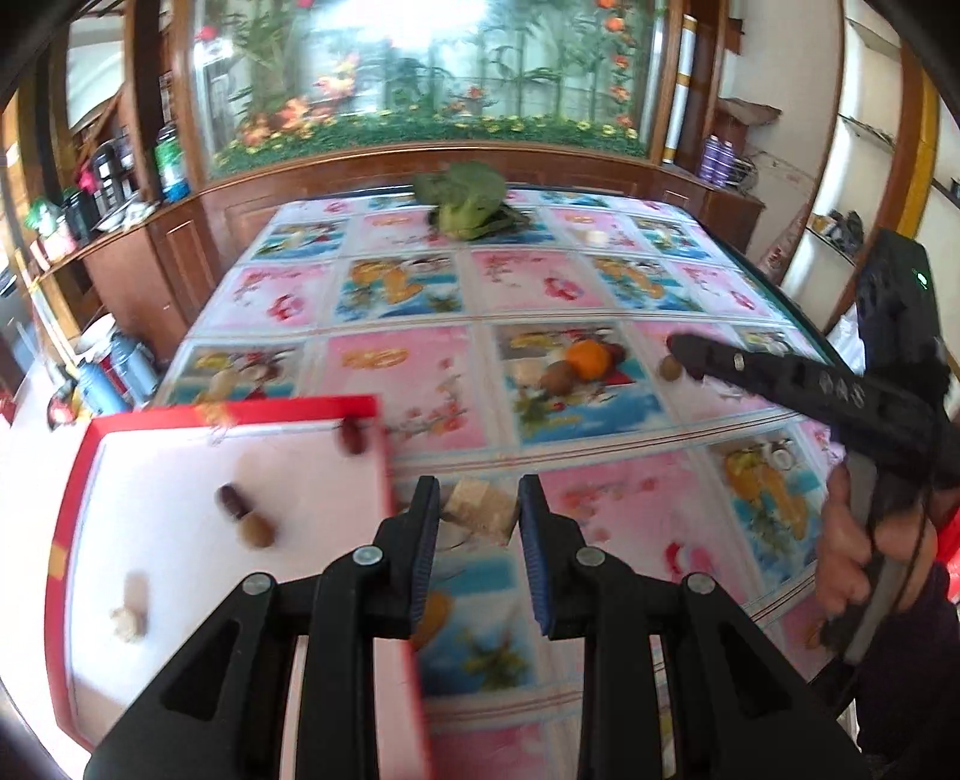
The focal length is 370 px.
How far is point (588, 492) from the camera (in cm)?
21.7
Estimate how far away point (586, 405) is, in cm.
26.6
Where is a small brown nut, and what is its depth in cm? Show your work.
Location: (351, 434)
Edges: (350, 417), (353, 455)
Size in the image = sqrt((353 - 350)**2 + (455 - 417)**2) = 38 px
Physical size ~ 2.4 cm
Depth = focal length * physical size / size in the image = 370 * 2.4 / 38 = 23.4 cm
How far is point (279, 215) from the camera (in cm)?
49.5
